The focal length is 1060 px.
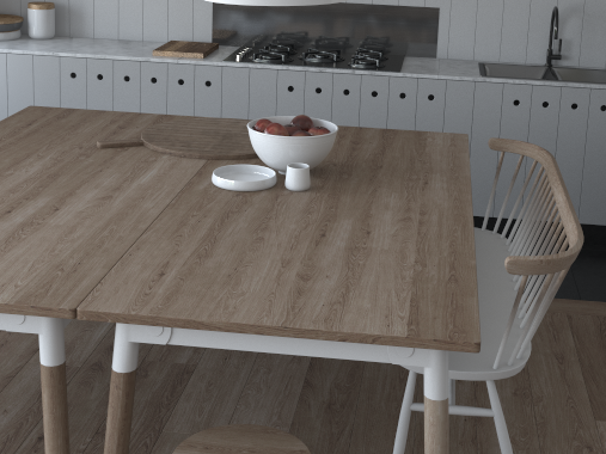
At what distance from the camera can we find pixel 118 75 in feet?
19.1

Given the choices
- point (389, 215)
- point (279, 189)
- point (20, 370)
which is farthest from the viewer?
point (20, 370)

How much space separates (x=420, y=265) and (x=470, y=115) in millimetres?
2927

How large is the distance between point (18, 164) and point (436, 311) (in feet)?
5.75

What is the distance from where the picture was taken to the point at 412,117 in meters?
5.68

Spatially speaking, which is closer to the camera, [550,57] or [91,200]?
[91,200]

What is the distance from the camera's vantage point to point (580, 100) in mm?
5523

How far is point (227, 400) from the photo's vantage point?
146 inches

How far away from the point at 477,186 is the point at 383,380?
2.13 meters

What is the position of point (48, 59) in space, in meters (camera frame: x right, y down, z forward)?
(-1.42, -0.93, 5.86)

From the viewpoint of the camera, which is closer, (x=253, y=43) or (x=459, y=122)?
(x=459, y=122)

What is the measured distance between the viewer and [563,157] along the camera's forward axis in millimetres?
5632

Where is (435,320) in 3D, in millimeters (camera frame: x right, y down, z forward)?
(313, 217, 2506)

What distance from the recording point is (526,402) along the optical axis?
148 inches

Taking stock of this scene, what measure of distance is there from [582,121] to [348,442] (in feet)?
9.10

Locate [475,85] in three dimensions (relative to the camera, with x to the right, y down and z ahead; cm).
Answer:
(101, -83, 612)

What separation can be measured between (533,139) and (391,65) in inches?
34.7

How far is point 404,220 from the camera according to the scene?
126 inches

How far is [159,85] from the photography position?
5.82 m

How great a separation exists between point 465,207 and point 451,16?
116 inches

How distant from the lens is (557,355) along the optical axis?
13.5ft

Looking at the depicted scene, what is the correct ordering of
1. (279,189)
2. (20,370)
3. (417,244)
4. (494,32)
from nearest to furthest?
(417,244), (279,189), (20,370), (494,32)

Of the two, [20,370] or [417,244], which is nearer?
[417,244]
